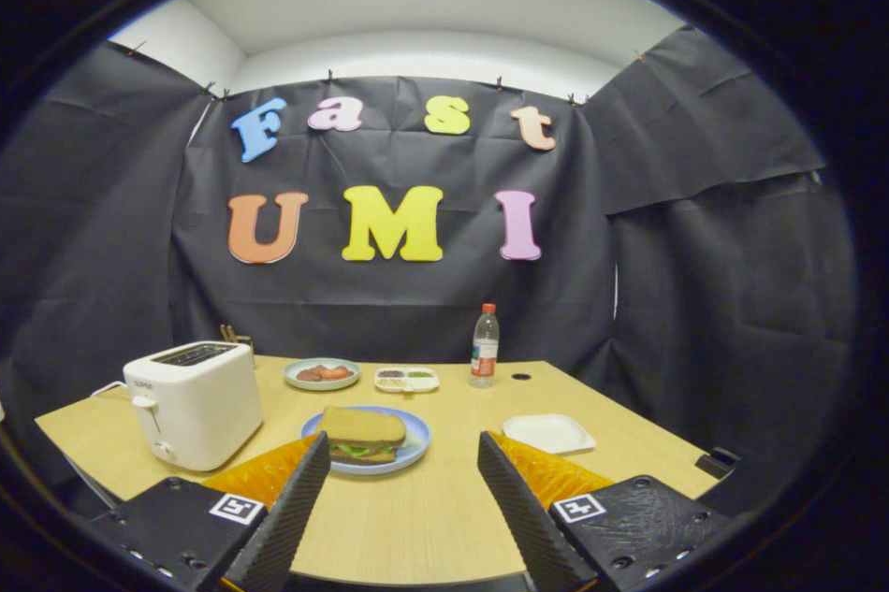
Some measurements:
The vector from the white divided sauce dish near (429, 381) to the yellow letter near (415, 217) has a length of 67 centimetres.
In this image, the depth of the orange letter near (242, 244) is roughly 98 centimetres.
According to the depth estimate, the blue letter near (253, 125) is 95 centimetres from the camera.
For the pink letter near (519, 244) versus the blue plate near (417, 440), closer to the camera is the blue plate.
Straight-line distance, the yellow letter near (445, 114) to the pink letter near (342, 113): 44 centimetres.
